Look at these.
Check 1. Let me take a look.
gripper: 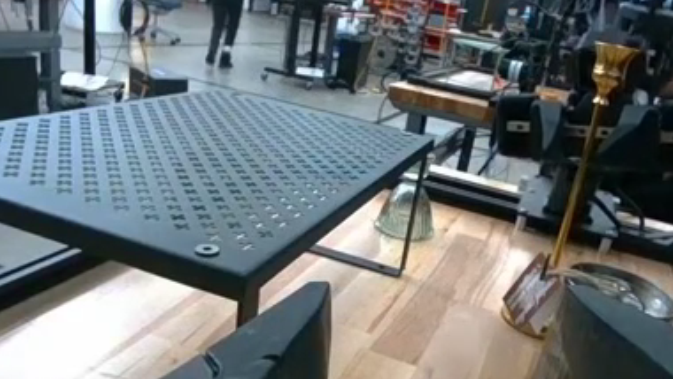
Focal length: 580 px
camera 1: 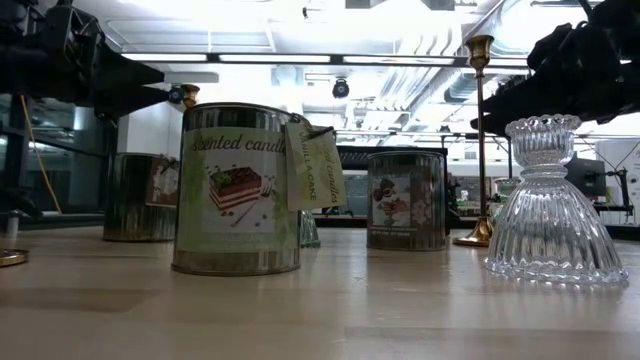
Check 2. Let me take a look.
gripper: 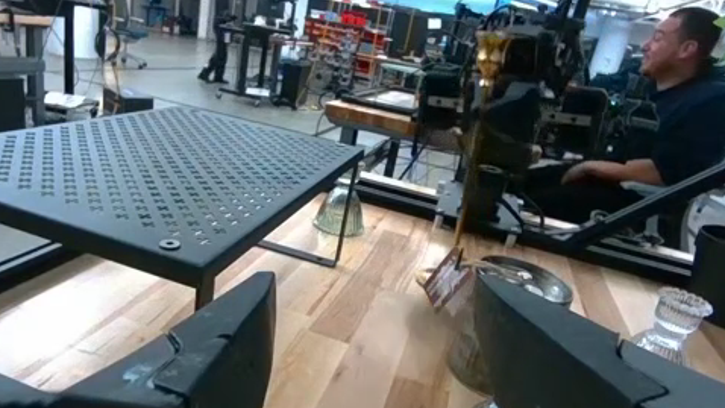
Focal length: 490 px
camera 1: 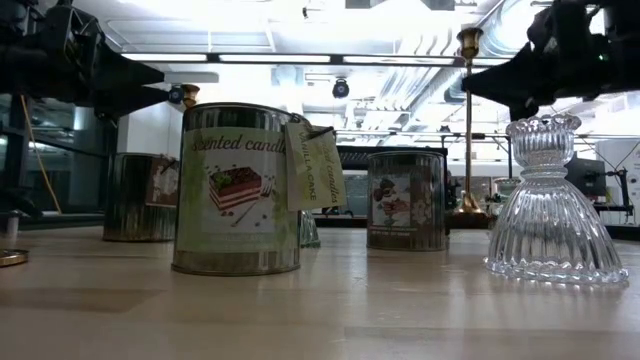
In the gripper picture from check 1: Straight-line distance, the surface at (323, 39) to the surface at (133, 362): 180.2 inches.
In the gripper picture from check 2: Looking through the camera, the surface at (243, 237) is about 10.2 inches away.
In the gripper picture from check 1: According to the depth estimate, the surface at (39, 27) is 144.3 inches from the camera.
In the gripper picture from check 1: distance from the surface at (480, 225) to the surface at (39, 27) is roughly 144.4 inches
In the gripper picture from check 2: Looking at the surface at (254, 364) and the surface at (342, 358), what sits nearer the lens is the surface at (254, 364).
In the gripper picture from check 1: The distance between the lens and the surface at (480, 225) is 28.2 inches.
